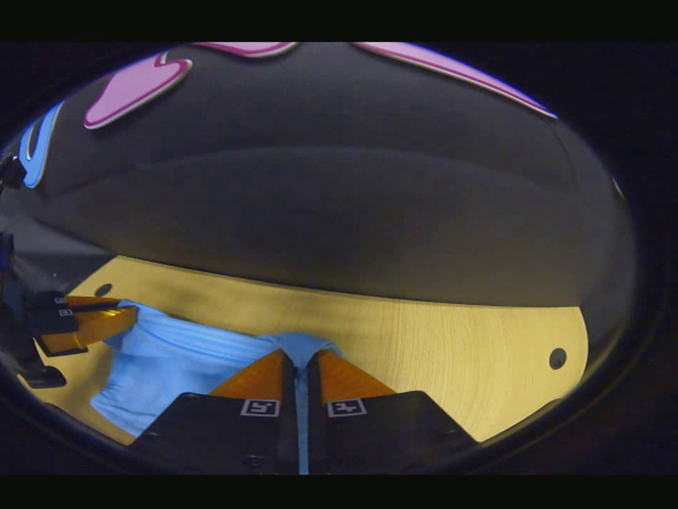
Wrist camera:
[request] How far away does pixel (269, 224) sit from the point where this was shot?
[reply] Approximately 0.220 metres
[request] Less than 0.1 metres from the camera: is that where pixel (397, 317) is? (Y/N)
[reply] N
[request] Report the depth difference of pixel (286, 312) with respect to pixel (260, 384).
[reply] Approximately 0.211 metres
[request] Can you tell how far pixel (405, 258) is from the camera?
[reply] Approximately 0.238 metres
[request] What is the distance between the camera and pixel (234, 297)?
[reply] Approximately 0.300 metres
